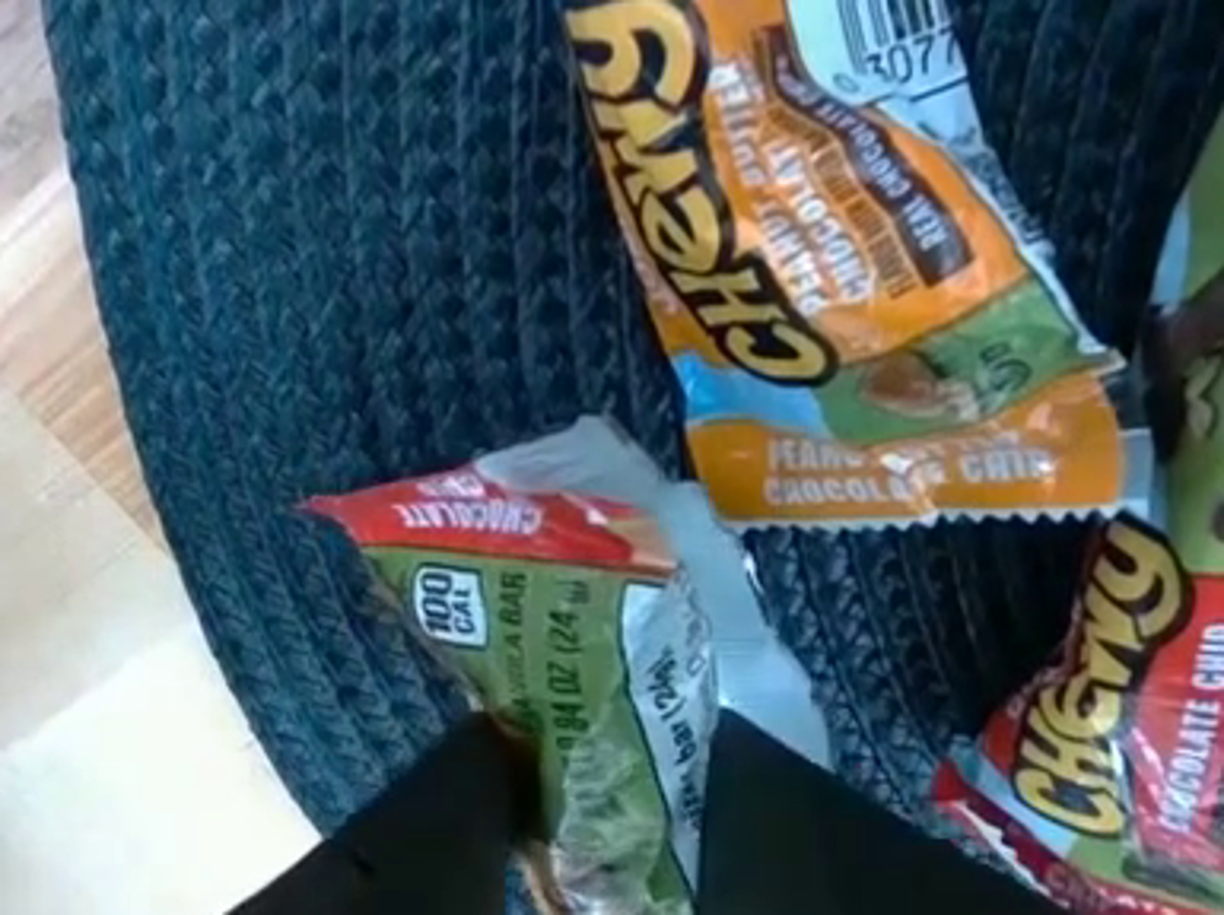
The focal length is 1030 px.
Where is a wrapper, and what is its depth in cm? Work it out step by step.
Location: (793, 258)
Edge pixels: (652, 316), (1016, 202)
Apparent size = √((1016 − 652)² + (316 − 202)²) = 381 px
Physical size ≈ 3.1 cm
Distance = focal length × physical size / apparent size = 1030 × 3.1 / 381 = 8.4 cm
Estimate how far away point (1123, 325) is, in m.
0.09
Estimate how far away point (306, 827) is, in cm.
14.8
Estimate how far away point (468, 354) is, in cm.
10.6
